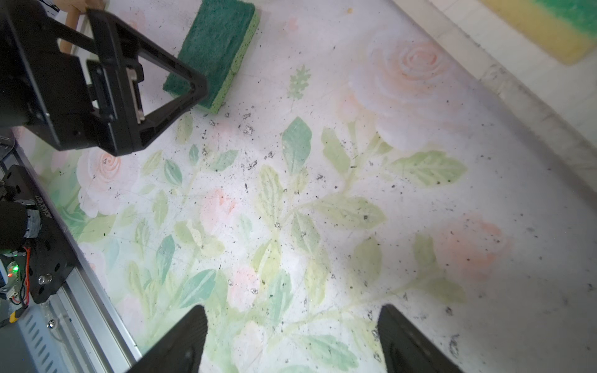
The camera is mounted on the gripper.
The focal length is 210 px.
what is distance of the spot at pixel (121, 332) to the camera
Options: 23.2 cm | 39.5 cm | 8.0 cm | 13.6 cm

23.2 cm

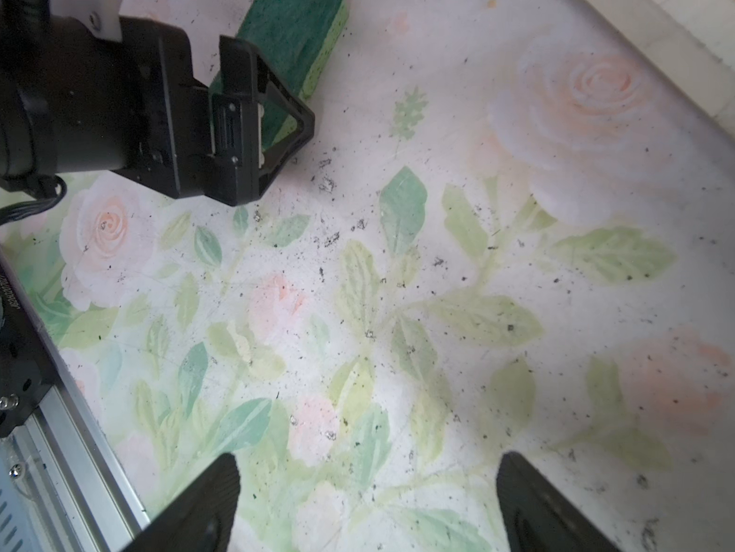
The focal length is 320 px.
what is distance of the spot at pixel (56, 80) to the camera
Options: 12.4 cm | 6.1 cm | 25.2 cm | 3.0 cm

12.4 cm

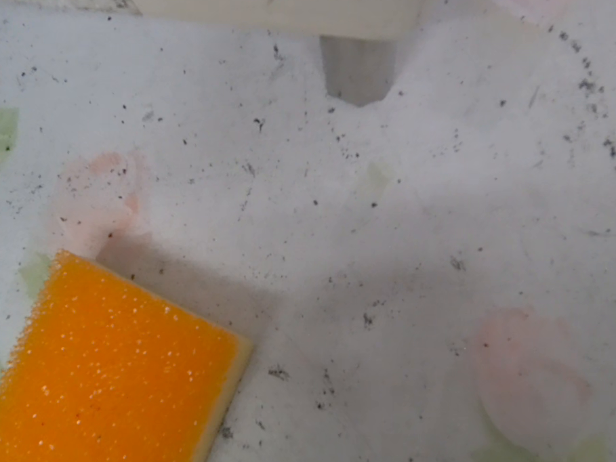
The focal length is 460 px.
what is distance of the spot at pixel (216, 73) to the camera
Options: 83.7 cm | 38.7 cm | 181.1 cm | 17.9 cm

17.9 cm

